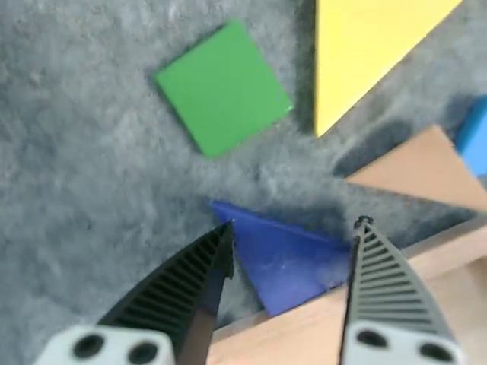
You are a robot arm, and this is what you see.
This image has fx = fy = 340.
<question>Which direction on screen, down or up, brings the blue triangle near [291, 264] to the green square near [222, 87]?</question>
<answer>up</answer>
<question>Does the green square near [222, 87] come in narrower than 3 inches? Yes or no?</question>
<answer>yes</answer>
